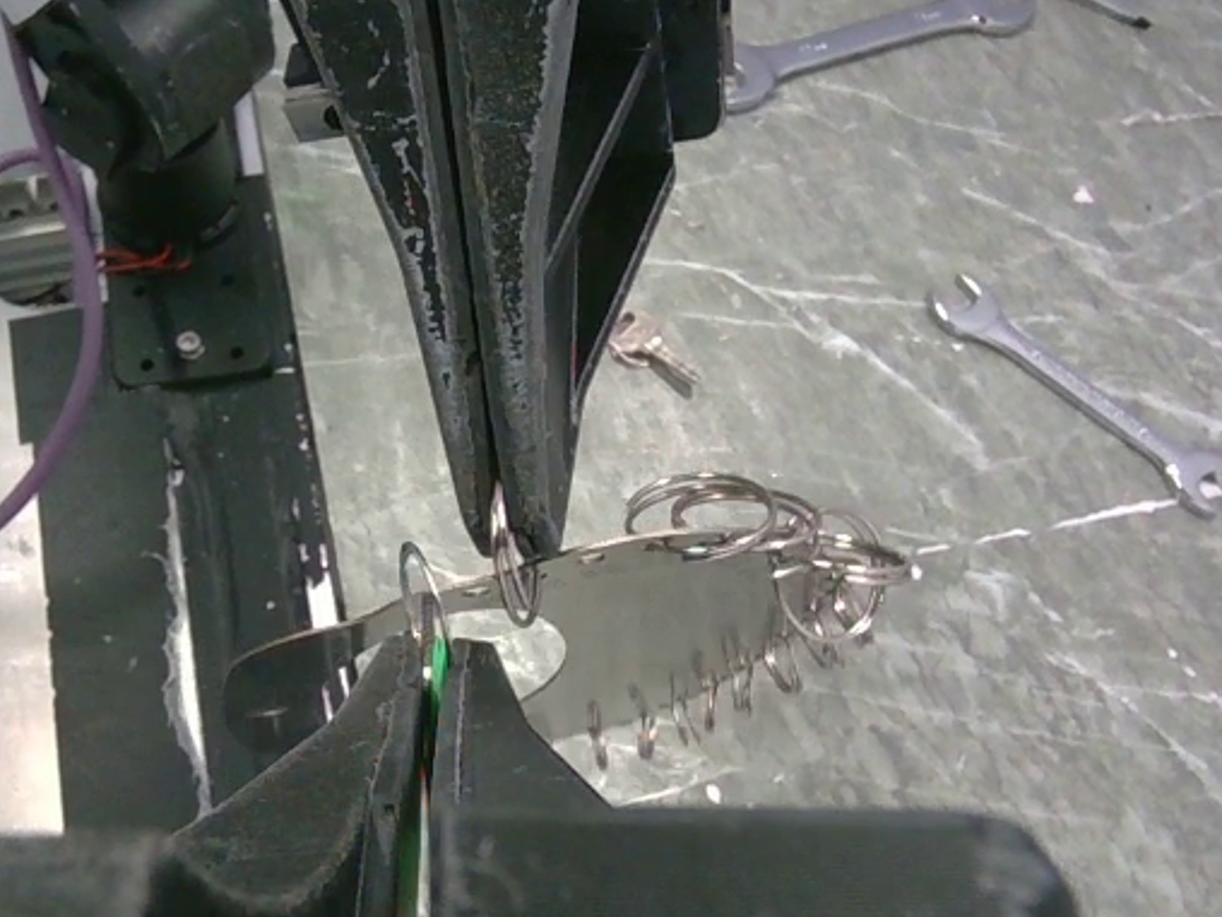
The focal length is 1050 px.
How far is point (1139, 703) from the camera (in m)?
0.459
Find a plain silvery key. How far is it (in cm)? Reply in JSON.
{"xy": [641, 352], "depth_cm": 50.4}
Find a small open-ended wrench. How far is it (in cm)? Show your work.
Location: (980, 323)
Opposite edges: (964, 306), (1204, 483)
Span in the image = √((1204 - 964)² + (483 - 306)²) = 298 px
Real span ≈ 14.2 cm
Depth = focal length × real span / span in the image = 1050 × 14.2 / 298 = 50.0 cm
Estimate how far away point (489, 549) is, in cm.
14.8
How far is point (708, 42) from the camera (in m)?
0.167
